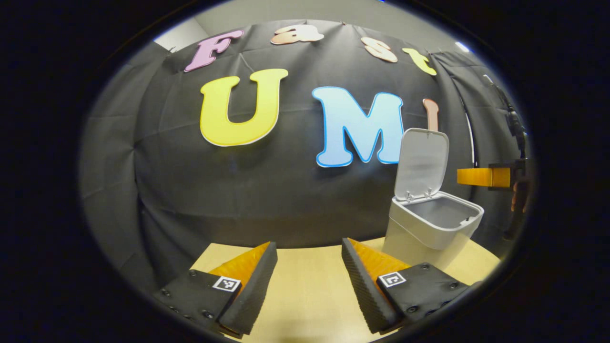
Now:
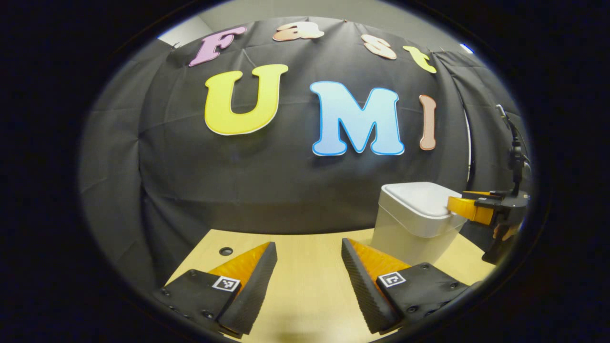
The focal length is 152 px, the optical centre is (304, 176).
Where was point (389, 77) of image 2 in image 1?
[391, 81]
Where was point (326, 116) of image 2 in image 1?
[330, 125]
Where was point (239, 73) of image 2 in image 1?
[236, 79]
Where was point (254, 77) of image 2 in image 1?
[252, 83]
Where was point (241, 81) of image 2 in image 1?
[238, 87]
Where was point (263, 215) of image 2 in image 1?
[266, 229]
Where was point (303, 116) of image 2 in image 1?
[306, 124]
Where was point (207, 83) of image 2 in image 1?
[202, 89]
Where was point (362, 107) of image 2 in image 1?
[367, 114]
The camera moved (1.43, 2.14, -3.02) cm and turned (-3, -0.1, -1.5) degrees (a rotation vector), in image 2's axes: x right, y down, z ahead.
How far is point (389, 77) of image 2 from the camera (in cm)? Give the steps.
In image 1: (391, 81)
Lens distortion: too large to triangulate
Depth by eye ≈ 42.4 cm
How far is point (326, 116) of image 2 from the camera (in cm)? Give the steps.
In image 1: (330, 125)
Lens distortion: too large to triangulate
Depth by eye ≈ 47.3 cm
